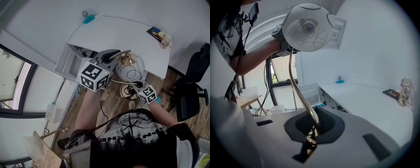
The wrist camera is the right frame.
1. Where along the depth axis is the surface at 325,48, counting from the camera?
(a) 198.6cm
(b) 98.4cm
(c) 400.7cm
b
2. If you measured from the camera, how much farther would the surface at 277,109 be than the surface at 278,47?
(a) 142.5cm
(b) 83.5cm
b
3. What is the distance between the camera and the surface at 341,62?
(a) 59.6cm
(b) 33.5cm
(c) 106.2cm
(d) 189.3cm
c
4. Estimate depth: the surface at 321,77.
(a) 105.4cm
(b) 205.9cm
(c) 402.5cm
(d) 786.6cm
a
5. Estimate depth: the surface at 322,101.
(a) 162.7cm
(b) 107.2cm
(c) 70.7cm
(d) 46.6cm
b
6. How far does the surface at 278,89 lie from the point of view of this shot?
(a) 57.3cm
(b) 256.1cm
(c) 121.1cm
c
